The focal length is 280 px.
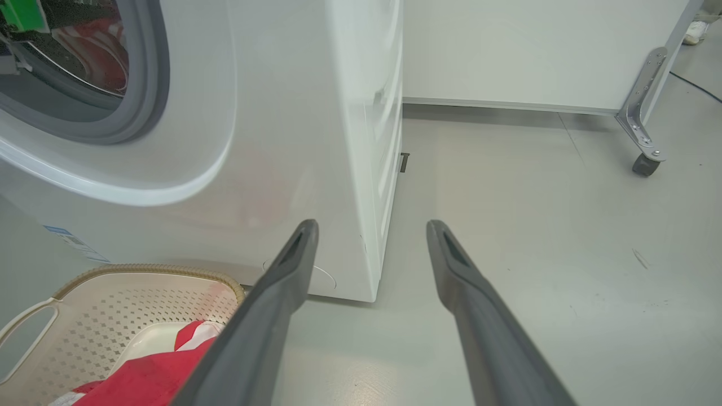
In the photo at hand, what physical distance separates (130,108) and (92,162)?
140mm

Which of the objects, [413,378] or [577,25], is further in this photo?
[577,25]

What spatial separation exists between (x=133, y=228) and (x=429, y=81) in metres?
0.684

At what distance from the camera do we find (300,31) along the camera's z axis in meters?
0.154

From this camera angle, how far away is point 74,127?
0.908 feet

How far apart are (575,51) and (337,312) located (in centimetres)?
73.2

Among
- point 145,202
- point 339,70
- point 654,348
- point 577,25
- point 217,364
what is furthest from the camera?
point 577,25

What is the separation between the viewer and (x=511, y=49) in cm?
60.7

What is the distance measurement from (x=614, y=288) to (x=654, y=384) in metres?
0.138

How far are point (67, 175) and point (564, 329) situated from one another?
27.51 inches

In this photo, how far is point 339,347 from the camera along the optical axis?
39.3cm

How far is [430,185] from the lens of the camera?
61.3 cm

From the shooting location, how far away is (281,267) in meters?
0.079

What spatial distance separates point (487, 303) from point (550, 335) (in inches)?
16.97

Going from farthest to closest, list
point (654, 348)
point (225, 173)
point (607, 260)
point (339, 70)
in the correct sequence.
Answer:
point (607, 260) → point (654, 348) → point (225, 173) → point (339, 70)

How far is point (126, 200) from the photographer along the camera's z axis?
32.4 centimetres

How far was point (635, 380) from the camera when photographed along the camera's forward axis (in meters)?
0.334

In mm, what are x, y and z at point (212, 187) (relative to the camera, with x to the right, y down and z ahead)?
(-142, -16, 270)

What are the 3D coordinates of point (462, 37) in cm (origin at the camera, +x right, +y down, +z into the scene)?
(23.7, -37.6, 61.1)

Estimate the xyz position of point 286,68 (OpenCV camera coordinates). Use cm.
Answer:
(-4.4, -8.4, 17.1)

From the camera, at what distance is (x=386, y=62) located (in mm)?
339

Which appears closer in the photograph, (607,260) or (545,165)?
(607,260)

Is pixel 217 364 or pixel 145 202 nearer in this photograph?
pixel 217 364
